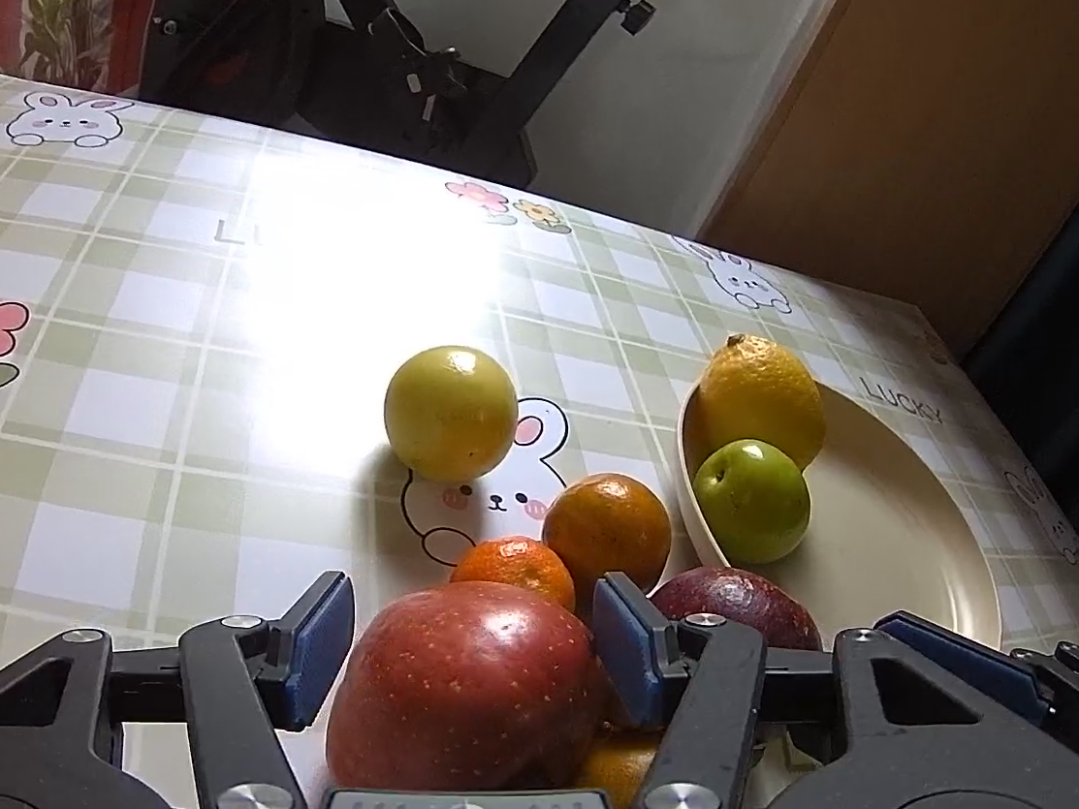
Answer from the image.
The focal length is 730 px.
**Which half of the photo should I crop off to remove the green apple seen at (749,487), right or left?**
right

**Reading the image from its left edge, does the green apple come later than the lemon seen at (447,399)?**
yes

